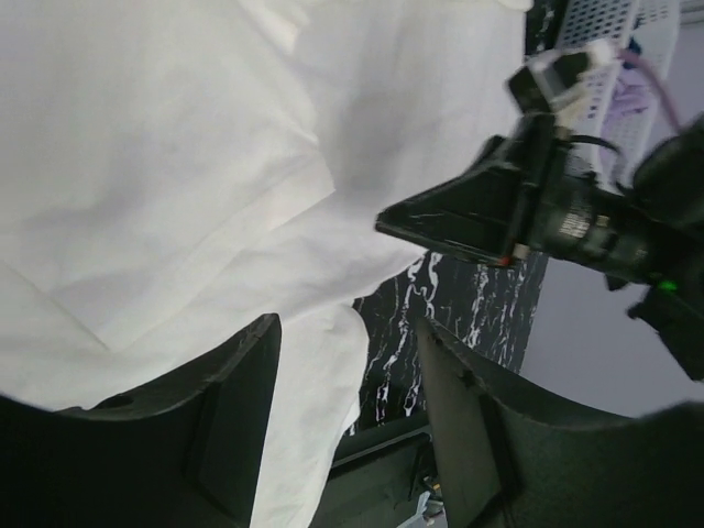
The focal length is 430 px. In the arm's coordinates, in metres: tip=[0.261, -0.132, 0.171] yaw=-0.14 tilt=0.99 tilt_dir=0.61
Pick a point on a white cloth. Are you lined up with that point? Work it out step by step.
White cloth: at (179, 134)
Where the gripper would land if it went straight down: (157, 254)
Offset right in the picture ~ 0.018 m
Offset up in the picture ~ 0.067 m
Picture right, in the arm's axes = (cos(yaw), sin(yaw)) = (cos(-0.14), sin(-0.14)) = (0.990, -0.140)
Picture up, in the arm's axes = (-sin(yaw), cos(yaw)) = (0.140, 0.990)
Move = offset right * picture right + offset up * picture up = 0.018 * (0.990, -0.140) + 0.067 * (0.140, 0.990) = (0.027, 0.064) m
Goal = tip + move = (0.261, -0.132) + (0.027, 0.064) = (0.288, -0.068) m
Length of the move = sqrt(0.027**2 + 0.064**2) = 0.069 m
Lined up (within 0.02 m)? 0.069 >= 0.02, so no
